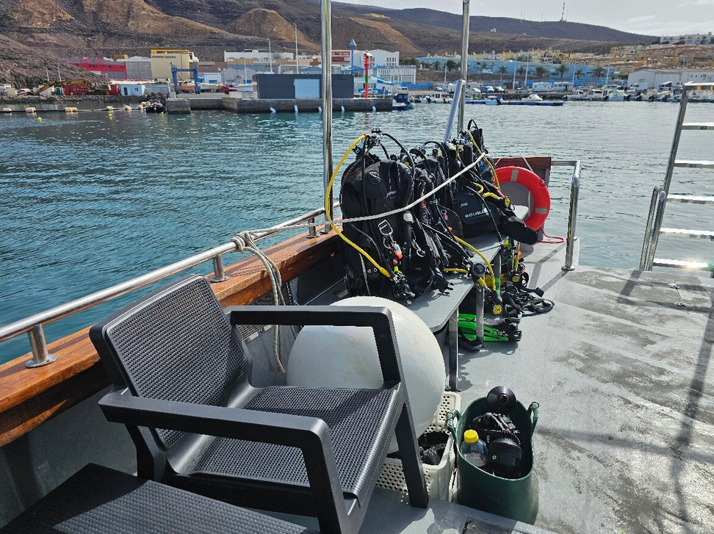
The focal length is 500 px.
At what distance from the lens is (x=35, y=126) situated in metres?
33.3

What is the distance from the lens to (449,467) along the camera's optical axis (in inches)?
72.3

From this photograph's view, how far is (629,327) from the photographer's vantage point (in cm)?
328

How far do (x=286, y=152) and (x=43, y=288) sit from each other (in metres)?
15.6

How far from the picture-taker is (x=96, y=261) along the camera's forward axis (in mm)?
8083

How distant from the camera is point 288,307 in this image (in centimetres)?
166

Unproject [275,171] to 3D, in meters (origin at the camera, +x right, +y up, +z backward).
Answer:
(-2.72, 3.20, -16.86)

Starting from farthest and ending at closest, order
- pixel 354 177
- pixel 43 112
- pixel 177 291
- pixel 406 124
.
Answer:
pixel 43 112 → pixel 406 124 → pixel 354 177 → pixel 177 291

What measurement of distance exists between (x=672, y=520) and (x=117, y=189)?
14.6 metres

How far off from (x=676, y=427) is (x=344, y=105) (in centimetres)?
4550

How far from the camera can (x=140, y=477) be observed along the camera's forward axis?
130 centimetres

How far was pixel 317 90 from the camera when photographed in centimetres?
4728

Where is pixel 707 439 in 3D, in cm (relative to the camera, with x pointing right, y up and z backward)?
(153, -75, -221)

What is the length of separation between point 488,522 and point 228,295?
122 centimetres

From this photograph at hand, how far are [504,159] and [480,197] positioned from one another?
192 centimetres

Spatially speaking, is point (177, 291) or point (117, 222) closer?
point (177, 291)

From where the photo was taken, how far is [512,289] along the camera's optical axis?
3.57m

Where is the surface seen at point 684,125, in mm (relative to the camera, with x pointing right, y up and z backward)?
(2551, 1100, -3938)

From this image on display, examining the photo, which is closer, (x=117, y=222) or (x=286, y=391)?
(x=286, y=391)

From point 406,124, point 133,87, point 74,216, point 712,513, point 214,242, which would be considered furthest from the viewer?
point 133,87

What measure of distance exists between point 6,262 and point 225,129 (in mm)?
25074

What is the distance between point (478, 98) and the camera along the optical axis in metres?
62.6
